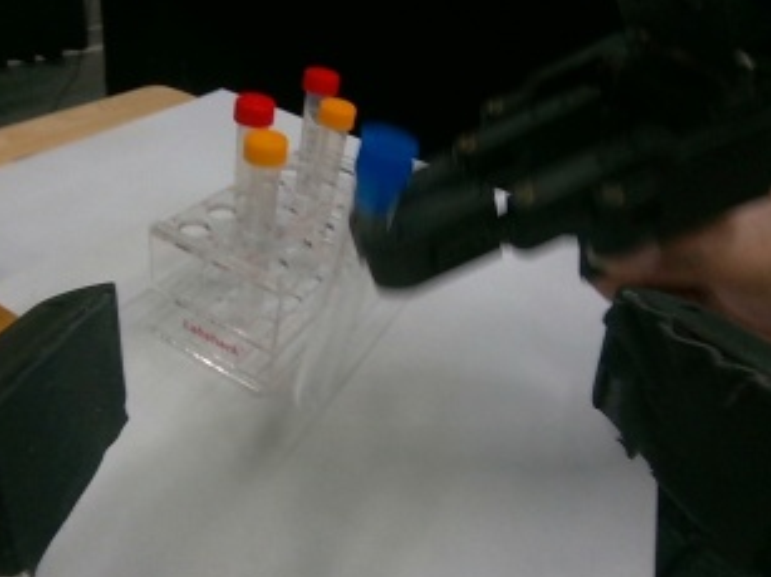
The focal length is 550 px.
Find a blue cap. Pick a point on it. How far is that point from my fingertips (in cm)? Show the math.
Where the fingertips would meet: at (355, 327), depth ≈ 11.4 cm
Blue cap: at (388, 149), depth ≈ 15.2 cm
Forward = object depth − fingertip depth = 15.2 − 11.4 = 3.8 cm
Right of the fingertips ≈ 1.2 cm
Down from the fingertips ≈ -4.7 cm
Straight-line distance = √(forward² + right² + down²) = √(3.8² + 1.2² + (-4.7)²) = 6.2 cm
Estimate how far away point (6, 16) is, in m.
2.095
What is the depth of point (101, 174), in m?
0.449
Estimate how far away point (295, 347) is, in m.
0.325
